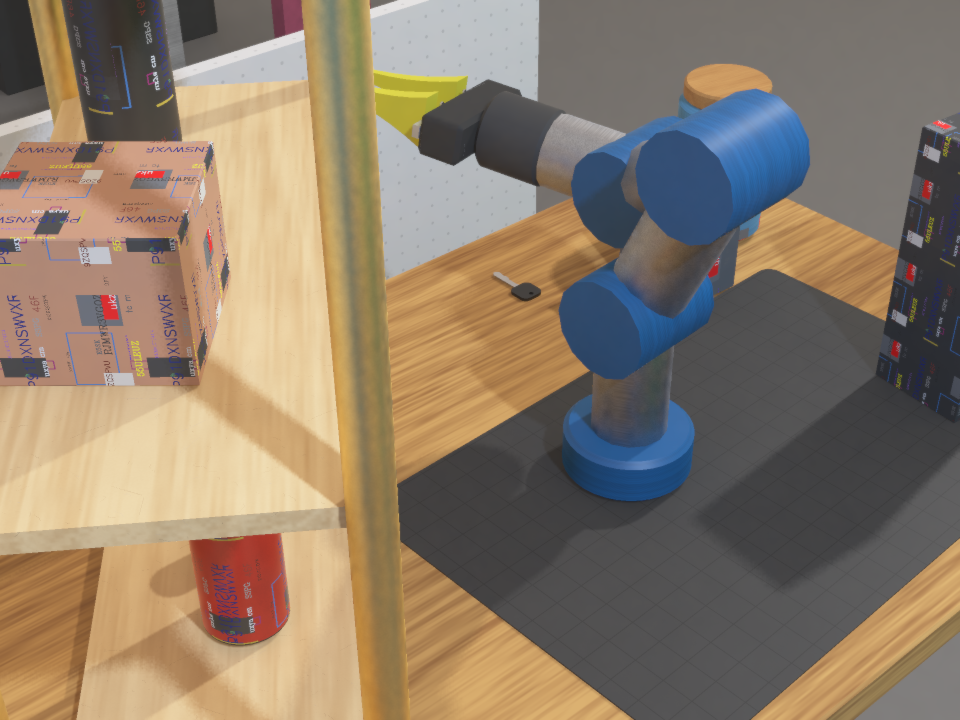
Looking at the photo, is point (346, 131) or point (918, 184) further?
point (918, 184)

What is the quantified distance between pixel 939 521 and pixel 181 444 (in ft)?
1.82

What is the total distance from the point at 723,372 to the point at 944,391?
16.2 cm

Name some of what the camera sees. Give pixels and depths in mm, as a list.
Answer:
- box (110,263): 592 mm

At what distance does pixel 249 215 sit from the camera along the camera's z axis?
0.76m

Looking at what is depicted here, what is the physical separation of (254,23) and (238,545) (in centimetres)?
343.0

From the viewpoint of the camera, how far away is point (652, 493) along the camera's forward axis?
95.0 centimetres

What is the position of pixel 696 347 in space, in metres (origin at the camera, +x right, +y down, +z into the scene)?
(0.170, -0.010, 1.105)

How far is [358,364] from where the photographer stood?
1.673 ft

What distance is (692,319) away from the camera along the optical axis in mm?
903

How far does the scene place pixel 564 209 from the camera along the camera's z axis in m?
1.29

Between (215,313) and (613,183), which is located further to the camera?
(613,183)

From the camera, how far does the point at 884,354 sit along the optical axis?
1057 mm

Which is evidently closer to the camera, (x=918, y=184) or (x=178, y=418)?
(x=178, y=418)

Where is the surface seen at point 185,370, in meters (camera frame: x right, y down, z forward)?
(-0.131, 0.005, 0.624)

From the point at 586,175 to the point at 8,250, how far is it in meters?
0.45

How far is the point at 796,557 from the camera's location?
91.0 centimetres

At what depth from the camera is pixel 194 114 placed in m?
0.86
